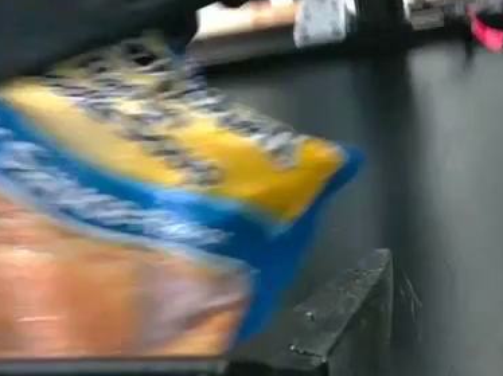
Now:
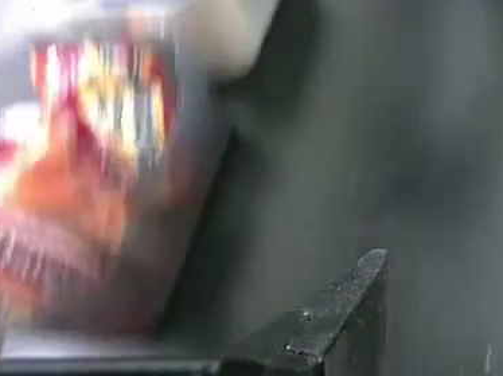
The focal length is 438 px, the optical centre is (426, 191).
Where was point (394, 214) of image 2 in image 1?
out of view
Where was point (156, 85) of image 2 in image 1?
out of view
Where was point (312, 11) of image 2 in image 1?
hidden
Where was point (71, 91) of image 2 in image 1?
out of view
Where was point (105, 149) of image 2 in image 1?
out of view
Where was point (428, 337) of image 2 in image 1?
out of view
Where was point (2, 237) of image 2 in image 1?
out of view
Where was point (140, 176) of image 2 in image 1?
out of view
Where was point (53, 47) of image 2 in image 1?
out of view
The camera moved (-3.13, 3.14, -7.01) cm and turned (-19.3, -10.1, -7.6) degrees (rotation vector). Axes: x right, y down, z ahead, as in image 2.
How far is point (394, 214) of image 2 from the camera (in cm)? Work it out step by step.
Same point in image 1: out of view, so can't triangulate
Estimated depth ~ 28.1 cm
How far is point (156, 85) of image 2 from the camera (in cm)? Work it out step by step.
Same point in image 1: out of view, so can't triangulate
Estimated depth ~ 28.5 cm
